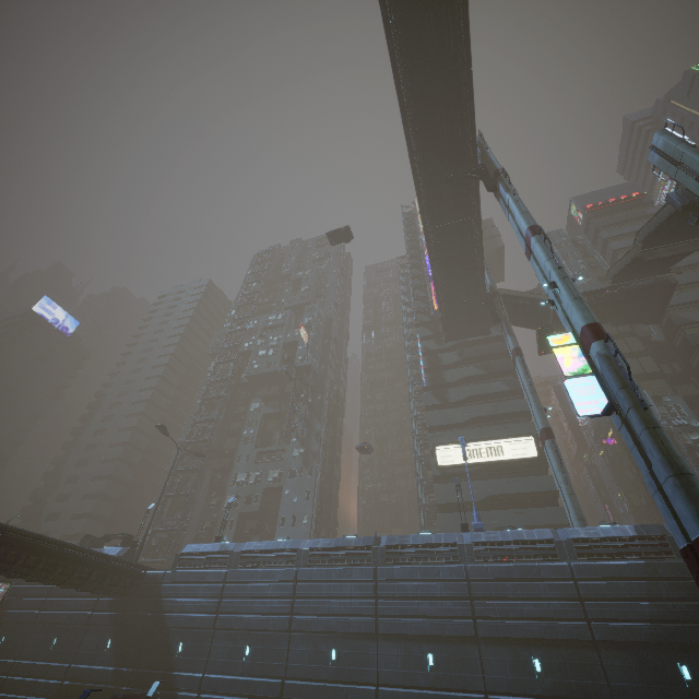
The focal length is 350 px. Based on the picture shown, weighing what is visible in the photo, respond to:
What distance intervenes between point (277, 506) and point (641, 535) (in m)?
41.5

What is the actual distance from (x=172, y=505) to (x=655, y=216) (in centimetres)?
6507

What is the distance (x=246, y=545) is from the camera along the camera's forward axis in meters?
28.9

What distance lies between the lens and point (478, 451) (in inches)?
1496

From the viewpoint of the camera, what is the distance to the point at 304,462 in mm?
47812

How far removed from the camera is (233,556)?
92.7 feet

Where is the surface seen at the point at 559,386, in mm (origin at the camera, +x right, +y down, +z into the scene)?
(38180, 6644, 63469)

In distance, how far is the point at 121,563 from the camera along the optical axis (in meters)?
28.1

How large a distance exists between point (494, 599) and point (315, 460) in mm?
29583

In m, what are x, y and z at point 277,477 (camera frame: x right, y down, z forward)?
(-9.76, 17.51, 47.69)

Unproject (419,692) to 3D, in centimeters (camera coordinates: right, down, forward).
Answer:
(391, 1907, 1941)

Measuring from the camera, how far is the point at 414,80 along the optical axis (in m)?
27.5

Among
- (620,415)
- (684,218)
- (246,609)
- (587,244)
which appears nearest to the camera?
(620,415)

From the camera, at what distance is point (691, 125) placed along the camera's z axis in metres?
66.3

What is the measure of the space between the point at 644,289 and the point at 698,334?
7128 millimetres

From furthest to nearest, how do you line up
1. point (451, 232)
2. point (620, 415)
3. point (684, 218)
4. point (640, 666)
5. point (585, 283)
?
1. point (585, 283)
2. point (451, 232)
3. point (684, 218)
4. point (640, 666)
5. point (620, 415)

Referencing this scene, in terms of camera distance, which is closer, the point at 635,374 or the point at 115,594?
the point at 115,594

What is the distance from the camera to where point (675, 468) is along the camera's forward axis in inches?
463

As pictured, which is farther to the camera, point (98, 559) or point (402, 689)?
point (98, 559)

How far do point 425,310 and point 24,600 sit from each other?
5373 cm

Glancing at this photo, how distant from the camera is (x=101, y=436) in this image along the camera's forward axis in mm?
65312

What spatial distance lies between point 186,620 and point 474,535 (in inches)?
865

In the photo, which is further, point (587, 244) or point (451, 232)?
point (587, 244)
